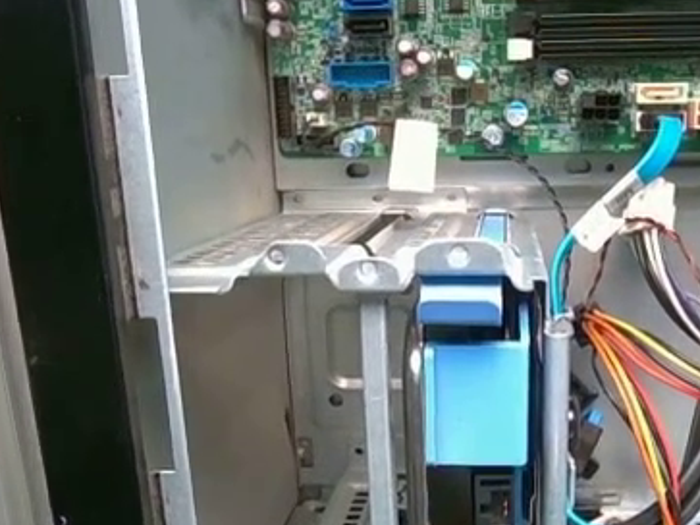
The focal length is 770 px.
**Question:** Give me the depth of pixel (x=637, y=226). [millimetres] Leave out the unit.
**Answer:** 268

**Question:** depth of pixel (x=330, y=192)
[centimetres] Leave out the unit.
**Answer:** 30.4

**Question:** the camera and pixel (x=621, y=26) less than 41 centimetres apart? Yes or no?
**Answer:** Yes.

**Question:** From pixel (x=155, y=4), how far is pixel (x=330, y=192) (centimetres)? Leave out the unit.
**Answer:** 11.0

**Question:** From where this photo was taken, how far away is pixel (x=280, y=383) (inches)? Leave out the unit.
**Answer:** 12.3

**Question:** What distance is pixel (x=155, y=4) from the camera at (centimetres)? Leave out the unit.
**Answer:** 21.1

